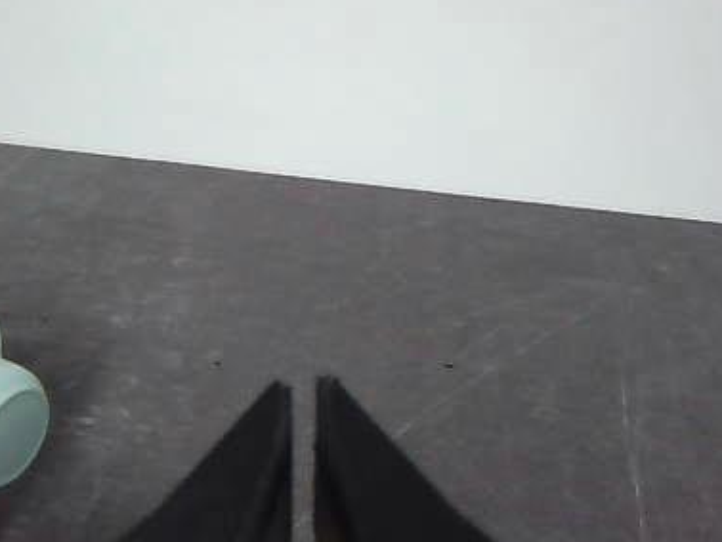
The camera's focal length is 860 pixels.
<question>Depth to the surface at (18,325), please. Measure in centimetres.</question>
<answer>46.6 cm</answer>
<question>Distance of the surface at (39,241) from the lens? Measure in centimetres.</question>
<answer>56.3 cm</answer>
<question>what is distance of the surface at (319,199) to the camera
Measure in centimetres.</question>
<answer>70.2 cm</answer>
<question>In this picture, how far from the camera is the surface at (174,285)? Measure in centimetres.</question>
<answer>53.2 cm</answer>
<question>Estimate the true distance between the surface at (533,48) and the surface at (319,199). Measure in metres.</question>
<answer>0.210 m</answer>
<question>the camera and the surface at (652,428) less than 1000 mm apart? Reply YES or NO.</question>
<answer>YES</answer>
